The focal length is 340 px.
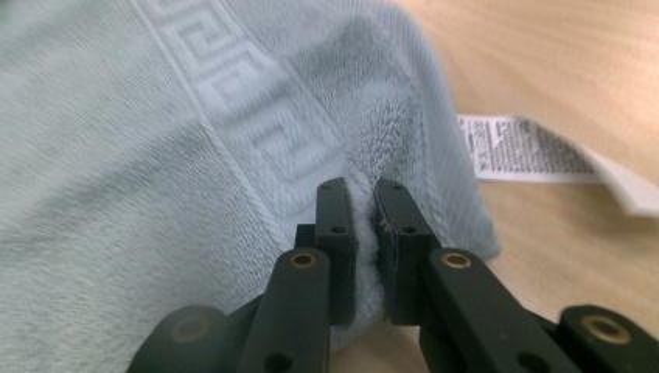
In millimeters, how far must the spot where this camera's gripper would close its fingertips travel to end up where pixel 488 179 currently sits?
46

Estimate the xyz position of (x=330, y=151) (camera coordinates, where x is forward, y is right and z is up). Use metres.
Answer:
(0.125, 0.000, 0.013)

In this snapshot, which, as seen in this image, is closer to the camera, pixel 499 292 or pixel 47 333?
pixel 499 292

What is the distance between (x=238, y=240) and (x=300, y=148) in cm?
4.2

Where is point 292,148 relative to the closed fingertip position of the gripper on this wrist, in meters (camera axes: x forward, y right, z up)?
(0.019, -0.023, 0.021)

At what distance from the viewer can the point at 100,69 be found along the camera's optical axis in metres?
0.182

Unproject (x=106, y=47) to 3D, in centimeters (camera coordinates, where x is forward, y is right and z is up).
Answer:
(18.9, -12.5, 7.8)

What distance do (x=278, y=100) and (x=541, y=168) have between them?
0.355 feet

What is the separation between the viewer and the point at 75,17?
0.204m

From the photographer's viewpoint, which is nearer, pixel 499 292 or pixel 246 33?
pixel 499 292

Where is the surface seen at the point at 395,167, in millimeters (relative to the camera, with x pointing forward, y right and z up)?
(112, 22, 6)

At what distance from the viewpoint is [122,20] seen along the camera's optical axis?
0.638 ft

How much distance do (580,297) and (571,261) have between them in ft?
0.037

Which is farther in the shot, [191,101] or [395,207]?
[191,101]

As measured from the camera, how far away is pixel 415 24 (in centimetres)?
14.8

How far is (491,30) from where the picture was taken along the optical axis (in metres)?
0.160

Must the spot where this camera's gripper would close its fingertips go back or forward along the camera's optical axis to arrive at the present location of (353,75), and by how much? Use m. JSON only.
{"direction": "forward", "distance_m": 0.032}

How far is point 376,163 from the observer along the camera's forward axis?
0.367 ft

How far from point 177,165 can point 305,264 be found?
93 mm

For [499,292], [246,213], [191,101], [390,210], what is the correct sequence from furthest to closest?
[191,101] > [246,213] > [390,210] > [499,292]

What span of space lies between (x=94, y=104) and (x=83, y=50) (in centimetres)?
4.5

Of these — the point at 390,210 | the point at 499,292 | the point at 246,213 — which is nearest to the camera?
the point at 499,292

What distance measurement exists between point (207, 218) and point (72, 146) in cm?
9.6

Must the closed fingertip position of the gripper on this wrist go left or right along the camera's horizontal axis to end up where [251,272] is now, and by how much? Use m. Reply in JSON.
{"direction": "left", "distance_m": 0.032}

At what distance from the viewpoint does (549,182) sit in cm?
12.3

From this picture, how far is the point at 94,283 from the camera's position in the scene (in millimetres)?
114

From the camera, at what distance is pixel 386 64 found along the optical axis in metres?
0.140
